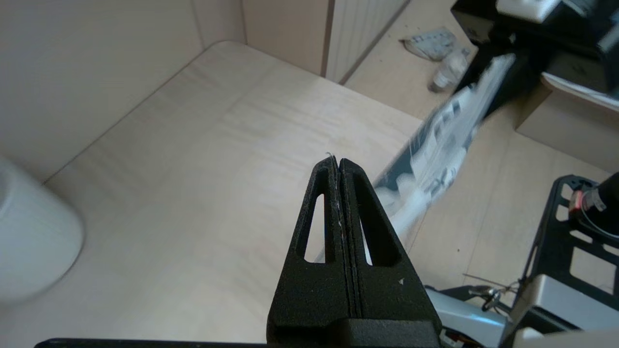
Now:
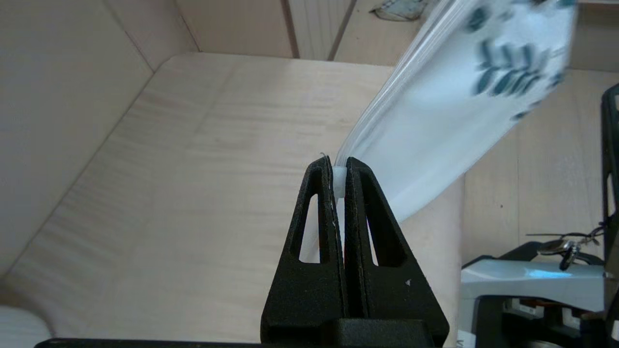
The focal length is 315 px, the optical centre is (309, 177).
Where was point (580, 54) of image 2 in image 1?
[565, 139]
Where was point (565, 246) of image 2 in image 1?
[489, 292]
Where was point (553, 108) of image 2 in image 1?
[529, 178]
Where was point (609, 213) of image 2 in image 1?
[527, 274]
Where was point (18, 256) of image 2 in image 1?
[64, 166]
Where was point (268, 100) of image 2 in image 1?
[291, 104]
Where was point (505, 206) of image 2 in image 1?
[461, 251]
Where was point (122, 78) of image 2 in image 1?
[179, 49]
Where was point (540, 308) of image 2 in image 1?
[460, 343]
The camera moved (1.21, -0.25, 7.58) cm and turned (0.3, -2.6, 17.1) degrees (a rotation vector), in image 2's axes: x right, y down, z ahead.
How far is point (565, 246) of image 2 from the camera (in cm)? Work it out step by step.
Match in image 1: (489, 292)
Lens distortion: small
Without the rotation = (489, 292) rotated by (-0.3, 2.6, -17.1) degrees = (536, 235)
Disparity in x = 536 − 565 = -29 px
Pixels from centre = 536 − 309 = 227 px
Depth = (focal length × move right − pixels from centre × move ahead) ÷ disparity = (315 × 1.21 − 227 × 7.58) ÷ (-29) = (381.15 − 1720.66) ÷ (-29) = -1339.51 ÷ (-29) = 46.2 cm
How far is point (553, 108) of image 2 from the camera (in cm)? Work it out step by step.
Match in image 1: (529, 178)
Lens distortion: small
Without the rotation = (529, 178) rotated by (-0.3, 2.6, -17.1) degrees = (541, 111)
Disparity in x = 541 − 553 = -12 px
Pixels from centre = 541 − 309 = 232 px
Depth = (focal length × move right − pixels from centre × move ahead) ÷ disparity = (315 × 1.21 − 232 × 7.58) ÷ (-12) = (381.15 − 1758.56) ÷ (-12) = -1377.41 ÷ (-12) = 114.8 cm
